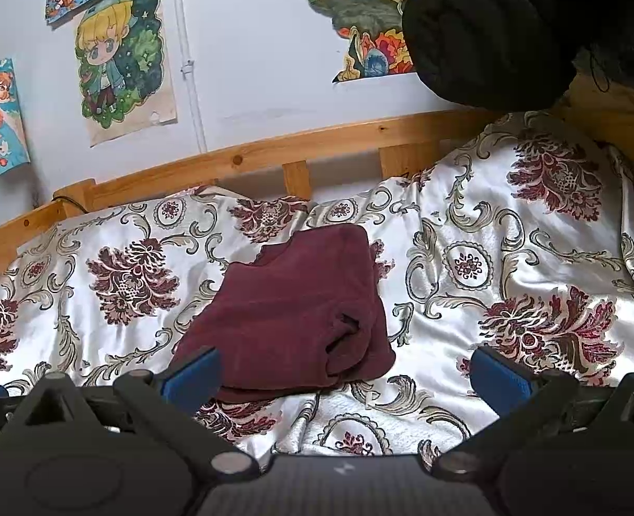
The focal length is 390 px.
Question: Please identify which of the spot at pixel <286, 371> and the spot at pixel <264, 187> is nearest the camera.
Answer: The spot at pixel <286, 371>.

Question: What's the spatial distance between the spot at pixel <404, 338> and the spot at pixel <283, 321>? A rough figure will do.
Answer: About 129 mm.

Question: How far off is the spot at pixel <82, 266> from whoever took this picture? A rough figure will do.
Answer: About 560 mm.

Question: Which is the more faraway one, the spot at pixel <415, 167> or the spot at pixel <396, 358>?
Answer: The spot at pixel <415, 167>.

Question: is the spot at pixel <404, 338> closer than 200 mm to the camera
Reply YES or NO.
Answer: NO.

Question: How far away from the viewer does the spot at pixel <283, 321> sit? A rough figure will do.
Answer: About 406 mm.

